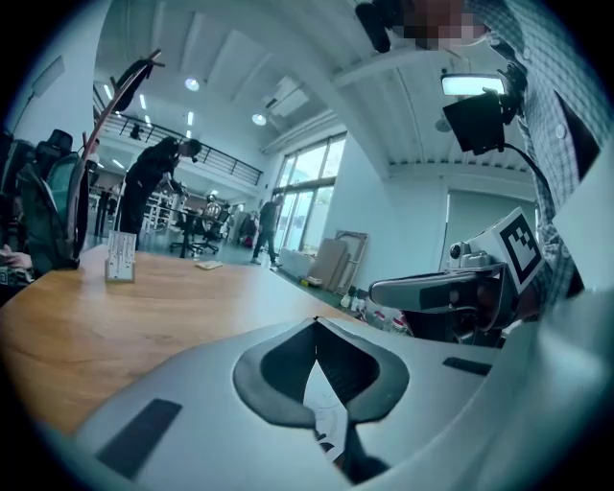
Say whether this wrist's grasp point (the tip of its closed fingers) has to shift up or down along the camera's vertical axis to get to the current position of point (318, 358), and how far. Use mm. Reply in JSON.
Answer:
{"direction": "down", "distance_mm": 35}

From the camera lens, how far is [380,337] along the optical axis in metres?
0.070

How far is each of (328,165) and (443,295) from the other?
4.447m

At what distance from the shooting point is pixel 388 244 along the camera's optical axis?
2331 millimetres

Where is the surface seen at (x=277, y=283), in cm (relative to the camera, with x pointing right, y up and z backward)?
(-18.5, -20.1, -74.2)

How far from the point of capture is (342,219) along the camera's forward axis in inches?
118.64

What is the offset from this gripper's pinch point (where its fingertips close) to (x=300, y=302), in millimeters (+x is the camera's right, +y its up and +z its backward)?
(-57, -181, -460)

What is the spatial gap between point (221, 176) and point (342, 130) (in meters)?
4.568

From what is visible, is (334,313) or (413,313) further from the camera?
(334,313)

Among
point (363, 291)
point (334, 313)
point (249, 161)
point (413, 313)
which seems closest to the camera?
point (413, 313)

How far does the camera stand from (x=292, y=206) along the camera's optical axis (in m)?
4.547

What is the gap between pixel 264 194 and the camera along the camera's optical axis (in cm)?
533.4

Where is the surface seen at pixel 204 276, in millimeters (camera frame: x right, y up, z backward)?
(-452, -131, -519)

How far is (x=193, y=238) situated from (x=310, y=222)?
2811mm

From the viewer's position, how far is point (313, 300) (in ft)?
2.048

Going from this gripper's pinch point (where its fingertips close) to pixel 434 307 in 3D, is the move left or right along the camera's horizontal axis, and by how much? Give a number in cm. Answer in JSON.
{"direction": "right", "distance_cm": 9.8}

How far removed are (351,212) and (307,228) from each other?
4.768 ft

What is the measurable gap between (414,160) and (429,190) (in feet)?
1.968

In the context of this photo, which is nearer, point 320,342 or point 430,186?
point 320,342

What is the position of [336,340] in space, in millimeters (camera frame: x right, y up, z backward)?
(15, -59, -80)

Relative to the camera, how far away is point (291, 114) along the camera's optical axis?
150.29 inches

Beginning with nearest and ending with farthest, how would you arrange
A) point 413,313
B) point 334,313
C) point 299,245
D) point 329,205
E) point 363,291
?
point 413,313, point 334,313, point 363,291, point 329,205, point 299,245

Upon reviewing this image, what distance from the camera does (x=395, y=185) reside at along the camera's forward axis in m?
2.393

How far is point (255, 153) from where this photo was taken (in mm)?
5205

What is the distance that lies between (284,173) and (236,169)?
77.42 inches

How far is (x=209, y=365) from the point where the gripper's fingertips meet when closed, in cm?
8.5

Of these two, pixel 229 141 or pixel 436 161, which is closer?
pixel 436 161
